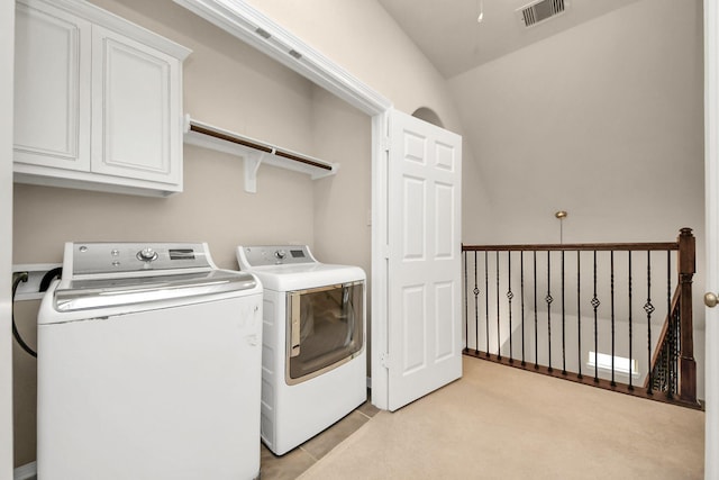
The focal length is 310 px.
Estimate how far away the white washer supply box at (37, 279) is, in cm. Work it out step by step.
Edges: (12, 268), (60, 268)
Real size: about 21.8 cm
Apparent size = 60 - 12 = 48 px
Depth = focal length * real size / apparent size = 310 * 21.8 / 48 = 140.8 cm
